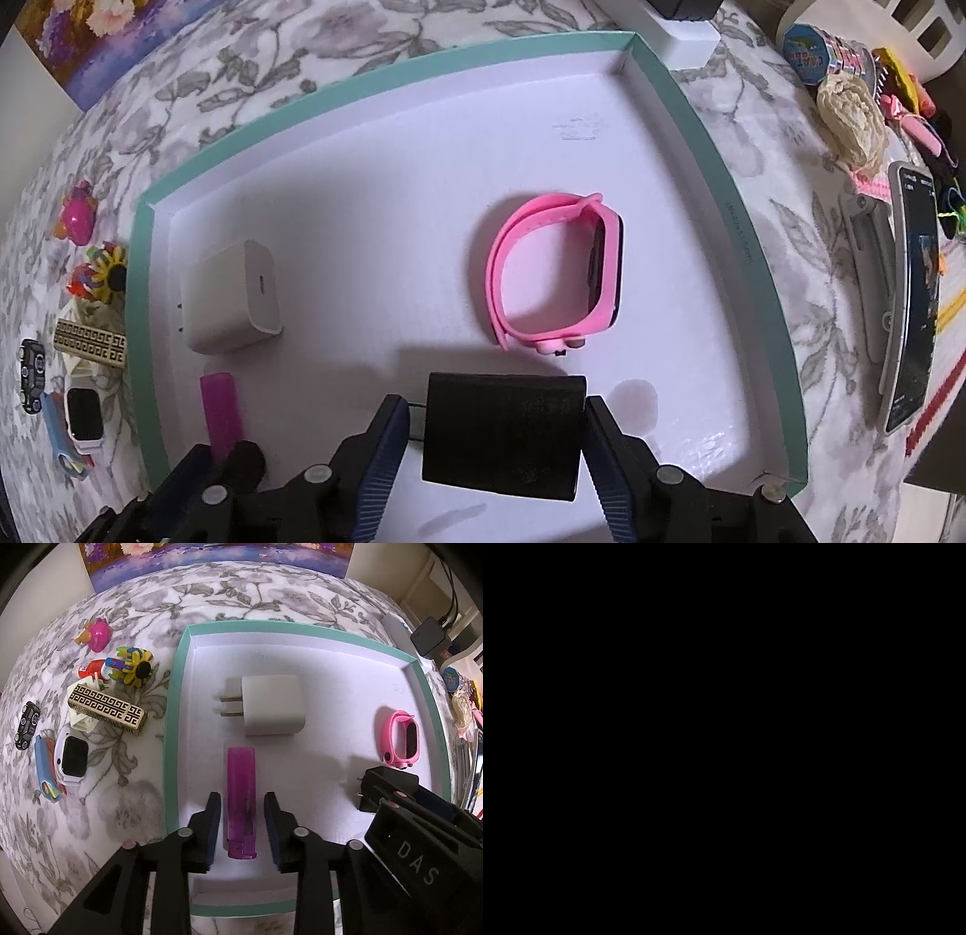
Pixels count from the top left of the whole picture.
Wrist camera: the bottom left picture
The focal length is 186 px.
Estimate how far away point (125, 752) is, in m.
0.140
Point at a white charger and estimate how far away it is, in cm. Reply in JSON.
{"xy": [273, 704], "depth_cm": 11.8}
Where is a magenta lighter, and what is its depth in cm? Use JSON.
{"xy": [241, 799], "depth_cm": 11.7}
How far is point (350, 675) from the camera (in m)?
0.157
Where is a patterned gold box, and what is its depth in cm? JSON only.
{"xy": [106, 708], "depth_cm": 12.1}
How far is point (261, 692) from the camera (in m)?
0.120
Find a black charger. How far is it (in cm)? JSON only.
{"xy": [397, 775], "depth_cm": 10.5}
